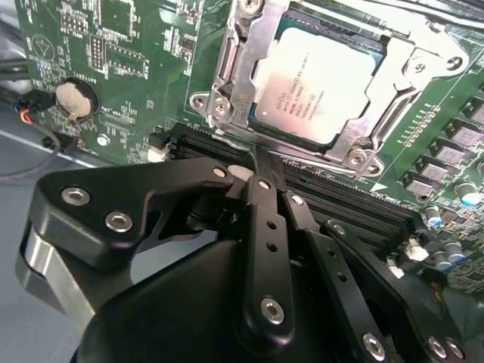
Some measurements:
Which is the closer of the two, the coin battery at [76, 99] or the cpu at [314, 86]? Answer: The cpu.
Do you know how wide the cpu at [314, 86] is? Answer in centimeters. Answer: Roughly 4.7 cm.
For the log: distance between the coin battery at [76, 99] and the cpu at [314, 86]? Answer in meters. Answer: Roughly 0.125 m.
